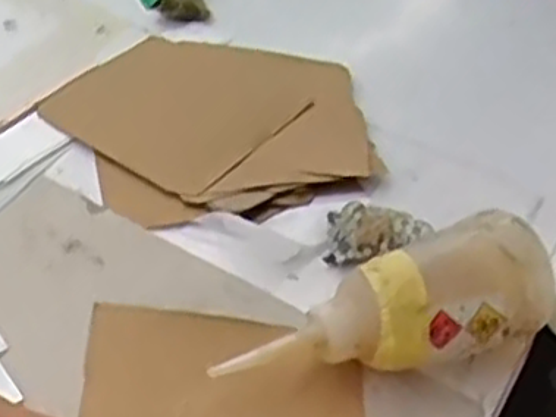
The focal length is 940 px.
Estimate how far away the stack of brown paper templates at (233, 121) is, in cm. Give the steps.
Edge pixels: (45, 121), (348, 71)
Actual span ≈ 20.0 cm
Span in pixels = sqrt((348 - 45)^2 + (121 - 71)^2) = 307 px
Depth = focal length * actual span / span in pixels = 940 * 20.0 / 307 = 61.2 cm
